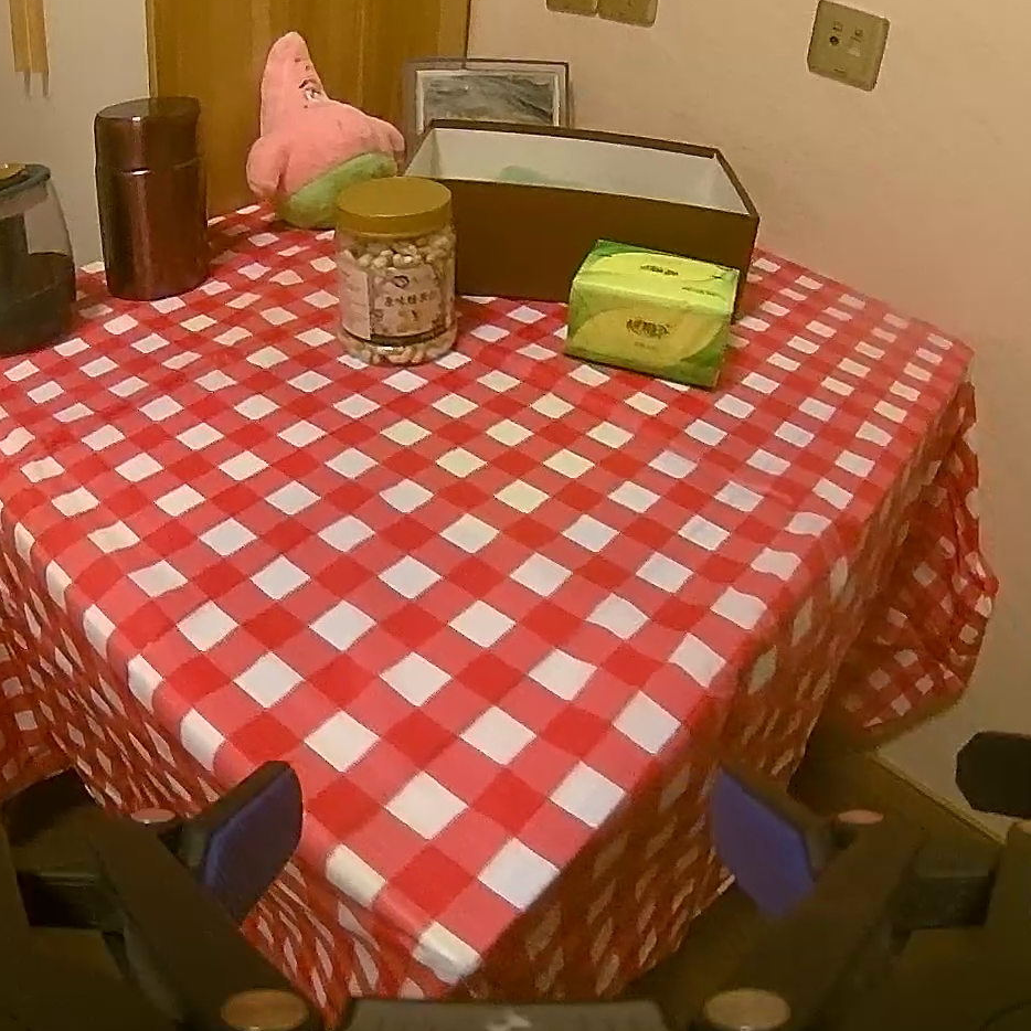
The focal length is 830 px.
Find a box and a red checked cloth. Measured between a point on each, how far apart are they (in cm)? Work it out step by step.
Box: at (654, 312), depth: about 63.7 cm
Red checked cloth: at (507, 587), depth: about 48.9 cm
Gap across the image: about 25.0 cm
Depth gap = 63.7 - 48.9 = 14.8 cm
Distance = sqrt(gap across the image^2 + depth gap^2) = sqrt(25.0^2 + 14.8^2) = 29.1 cm
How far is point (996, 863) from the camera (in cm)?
8.0
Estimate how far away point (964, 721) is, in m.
1.070
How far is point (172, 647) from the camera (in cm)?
43.1
